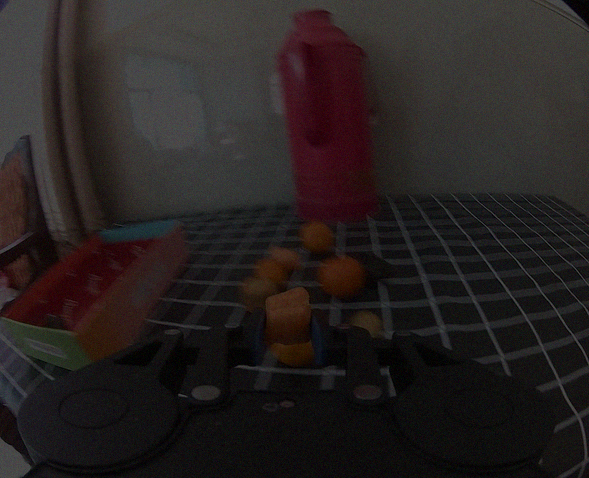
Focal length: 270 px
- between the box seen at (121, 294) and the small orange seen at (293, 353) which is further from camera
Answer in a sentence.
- Ranking the box seen at (121, 294) and the small orange seen at (293, 353) by depth, the farther comes out as the box.
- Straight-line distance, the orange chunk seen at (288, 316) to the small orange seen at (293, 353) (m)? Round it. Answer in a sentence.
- The orange chunk seen at (288, 316) and the small orange seen at (293, 353) are 0.08 metres apart.
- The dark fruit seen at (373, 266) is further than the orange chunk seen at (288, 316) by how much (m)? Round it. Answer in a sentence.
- Relative to the camera, the dark fruit seen at (373, 266) is deeper than the orange chunk seen at (288, 316) by 0.14 metres.
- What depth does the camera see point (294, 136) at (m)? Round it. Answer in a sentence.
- From the viewpoint of this photo, point (294, 136) is 0.40 metres away.
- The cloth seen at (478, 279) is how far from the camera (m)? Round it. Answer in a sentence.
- The cloth seen at (478, 279) has a depth from the camera of 0.24 metres.
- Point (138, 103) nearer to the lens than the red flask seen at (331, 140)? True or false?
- false
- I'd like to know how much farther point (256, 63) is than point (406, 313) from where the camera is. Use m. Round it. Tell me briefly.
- The extra depth of point (256, 63) over point (406, 313) is 0.24 metres.
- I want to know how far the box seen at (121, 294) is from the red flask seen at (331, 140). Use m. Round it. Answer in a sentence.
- A straight line from the box seen at (121, 294) to the red flask seen at (331, 140) would be 0.33 metres long.
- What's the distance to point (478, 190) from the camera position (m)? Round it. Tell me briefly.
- The camera sees point (478, 190) at a depth of 0.48 metres.
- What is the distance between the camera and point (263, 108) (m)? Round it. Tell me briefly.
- From the lens, point (263, 108) is about 0.50 metres away.
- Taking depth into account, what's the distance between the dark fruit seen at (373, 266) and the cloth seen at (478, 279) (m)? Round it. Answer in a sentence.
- The estimated distance from the cloth seen at (478, 279) to the dark fruit seen at (373, 266) is 0.12 metres.
